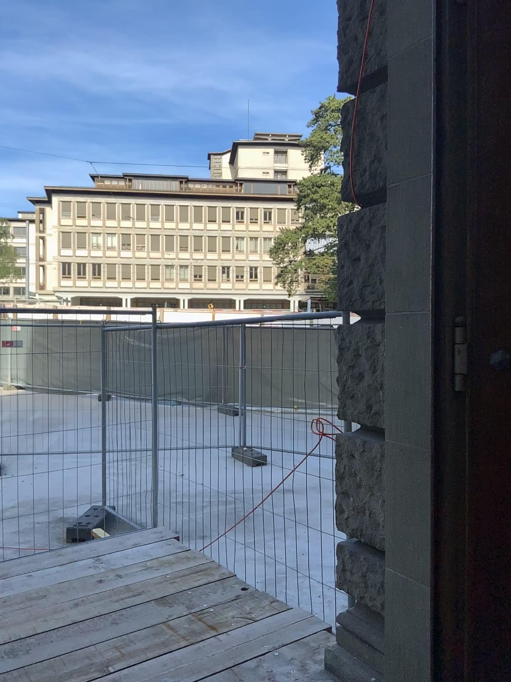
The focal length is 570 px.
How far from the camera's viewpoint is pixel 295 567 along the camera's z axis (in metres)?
4.42

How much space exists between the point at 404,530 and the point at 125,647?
161 centimetres

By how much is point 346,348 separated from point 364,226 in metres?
0.56

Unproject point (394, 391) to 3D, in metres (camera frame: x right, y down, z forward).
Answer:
(0.56, 0.23, 2.30)

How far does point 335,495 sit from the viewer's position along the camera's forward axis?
2.65m

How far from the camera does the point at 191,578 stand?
144 inches

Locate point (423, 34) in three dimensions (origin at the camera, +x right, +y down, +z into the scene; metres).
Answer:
(0.57, -1.01, 1.93)

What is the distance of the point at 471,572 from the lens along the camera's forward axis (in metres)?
1.72

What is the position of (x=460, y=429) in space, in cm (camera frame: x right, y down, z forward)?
(66, 30, 181)

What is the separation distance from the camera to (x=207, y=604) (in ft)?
10.8

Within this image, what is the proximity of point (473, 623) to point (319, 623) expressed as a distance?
164 cm

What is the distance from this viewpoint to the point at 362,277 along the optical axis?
245 cm

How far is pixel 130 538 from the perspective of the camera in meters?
4.45

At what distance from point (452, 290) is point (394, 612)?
1.30 metres

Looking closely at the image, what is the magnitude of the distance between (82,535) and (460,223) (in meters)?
4.20

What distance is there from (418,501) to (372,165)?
4.42 feet

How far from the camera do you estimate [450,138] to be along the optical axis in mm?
1792

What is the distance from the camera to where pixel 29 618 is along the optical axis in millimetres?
3145
